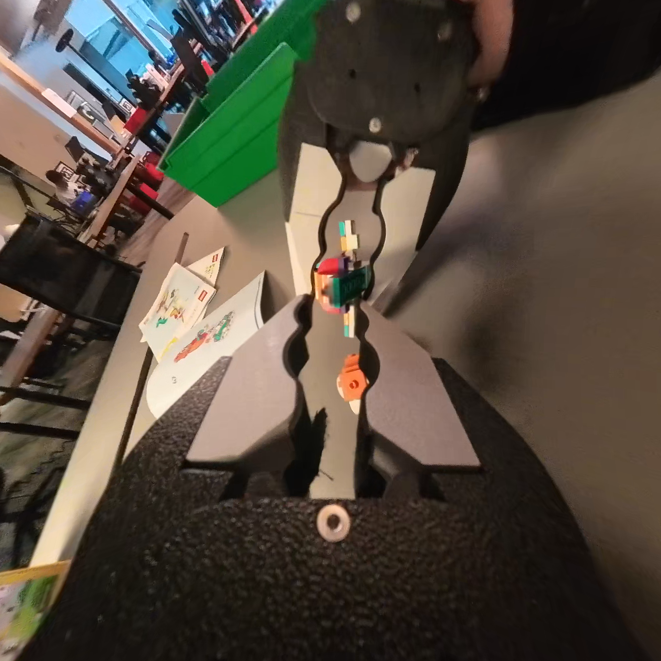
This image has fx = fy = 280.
farthest of the surface at 218,118 and the surface at 439,228	surface at 218,118
camera-to-surface at 448,128 distance (m)	0.135
the surface at 79,384 depth estimate (m)	3.071
the surface at 310,67/the surface at 52,358 closer to camera	surface at 310,67
